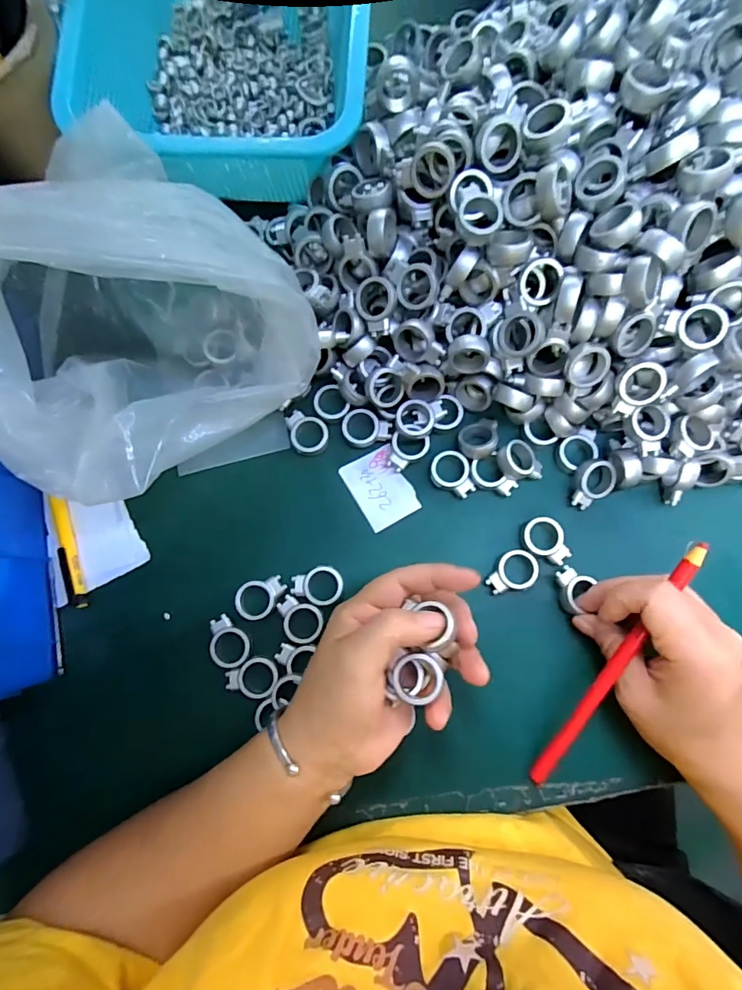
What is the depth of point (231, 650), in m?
0.30
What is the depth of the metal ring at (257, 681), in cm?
30.1
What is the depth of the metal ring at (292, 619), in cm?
30.6
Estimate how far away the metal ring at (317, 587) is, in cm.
31.1
